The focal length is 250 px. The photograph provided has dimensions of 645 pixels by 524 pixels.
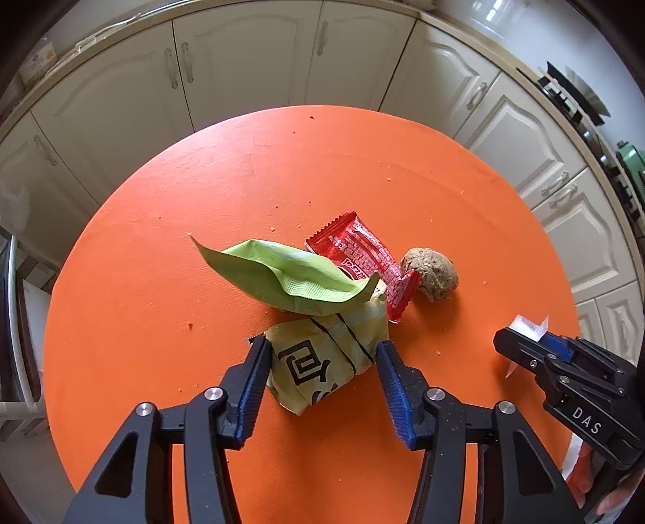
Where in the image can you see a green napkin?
(282, 274)

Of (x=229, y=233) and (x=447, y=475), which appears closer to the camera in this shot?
(x=447, y=475)

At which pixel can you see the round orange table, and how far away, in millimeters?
[202,181], 175 millimeters

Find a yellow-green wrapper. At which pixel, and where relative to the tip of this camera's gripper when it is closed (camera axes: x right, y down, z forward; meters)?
(323,355), offset (0.000, 0.000, -0.015)

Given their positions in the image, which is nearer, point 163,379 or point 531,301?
point 163,379

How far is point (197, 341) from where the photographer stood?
0.470 feet

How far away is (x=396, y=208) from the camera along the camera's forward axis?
0.647ft

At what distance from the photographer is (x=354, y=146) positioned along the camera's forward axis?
0.21 metres

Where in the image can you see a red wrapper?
(363, 254)

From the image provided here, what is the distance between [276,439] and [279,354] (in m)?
0.07

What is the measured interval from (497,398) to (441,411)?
0.541ft

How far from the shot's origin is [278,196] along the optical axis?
0.596 feet

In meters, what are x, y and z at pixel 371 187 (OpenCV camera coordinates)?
(0.040, -0.080, 0.199)

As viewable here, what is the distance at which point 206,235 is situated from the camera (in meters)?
0.16

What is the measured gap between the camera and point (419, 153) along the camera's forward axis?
226 mm

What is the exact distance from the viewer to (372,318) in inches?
4.76

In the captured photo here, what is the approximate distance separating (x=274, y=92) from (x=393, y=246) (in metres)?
0.86

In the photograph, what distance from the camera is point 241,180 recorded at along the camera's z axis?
0.18 meters

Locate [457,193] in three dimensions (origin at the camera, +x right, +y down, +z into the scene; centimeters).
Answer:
(13.7, -9.1, 22.0)

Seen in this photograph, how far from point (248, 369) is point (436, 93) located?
1.12 m

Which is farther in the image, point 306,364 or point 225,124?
point 225,124
